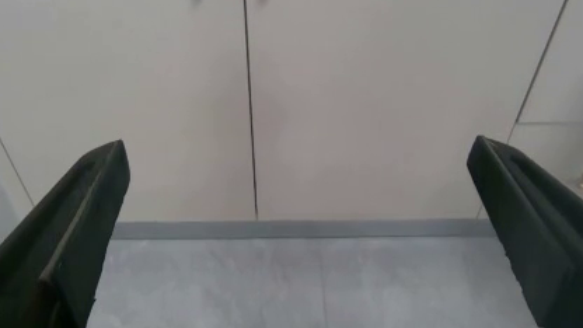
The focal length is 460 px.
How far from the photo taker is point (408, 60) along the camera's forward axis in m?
0.67

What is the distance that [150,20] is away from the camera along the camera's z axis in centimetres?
59.7

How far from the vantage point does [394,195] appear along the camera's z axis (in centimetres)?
86.2

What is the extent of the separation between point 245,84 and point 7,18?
324 millimetres

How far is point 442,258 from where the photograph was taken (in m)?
0.96

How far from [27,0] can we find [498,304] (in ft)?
3.04

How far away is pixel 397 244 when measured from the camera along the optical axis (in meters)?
0.99

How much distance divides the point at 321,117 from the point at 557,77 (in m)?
0.35

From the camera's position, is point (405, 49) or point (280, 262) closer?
point (405, 49)

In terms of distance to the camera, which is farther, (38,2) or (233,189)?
(233,189)

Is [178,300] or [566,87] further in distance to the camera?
[178,300]

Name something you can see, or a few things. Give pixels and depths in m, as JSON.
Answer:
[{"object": "cabinet doors", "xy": [248, 58], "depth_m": 0.644}]

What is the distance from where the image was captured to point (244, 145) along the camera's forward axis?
754 mm

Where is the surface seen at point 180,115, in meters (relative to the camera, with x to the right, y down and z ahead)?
(-0.172, -0.075, 0.703)

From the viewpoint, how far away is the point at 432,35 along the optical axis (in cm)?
64.0

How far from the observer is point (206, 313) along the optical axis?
2.843ft

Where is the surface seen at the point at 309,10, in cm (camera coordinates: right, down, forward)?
(2.2, -20.0, 60.4)

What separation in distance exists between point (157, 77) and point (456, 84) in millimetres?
438
